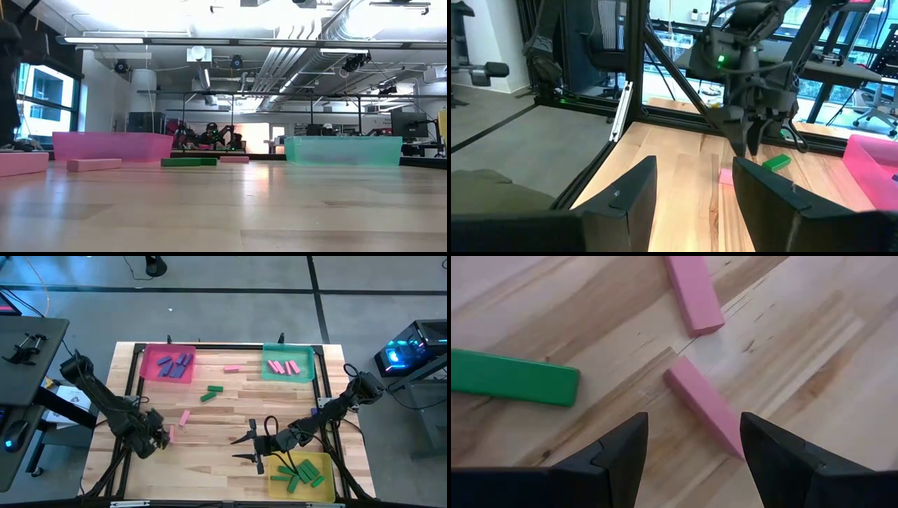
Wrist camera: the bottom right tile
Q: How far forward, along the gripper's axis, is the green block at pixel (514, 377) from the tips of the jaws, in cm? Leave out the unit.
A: 3
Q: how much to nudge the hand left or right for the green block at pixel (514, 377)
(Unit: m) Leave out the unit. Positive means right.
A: -0.10
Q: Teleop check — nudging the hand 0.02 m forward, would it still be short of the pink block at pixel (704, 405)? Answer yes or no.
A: yes
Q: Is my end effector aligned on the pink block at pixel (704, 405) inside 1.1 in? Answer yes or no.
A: yes
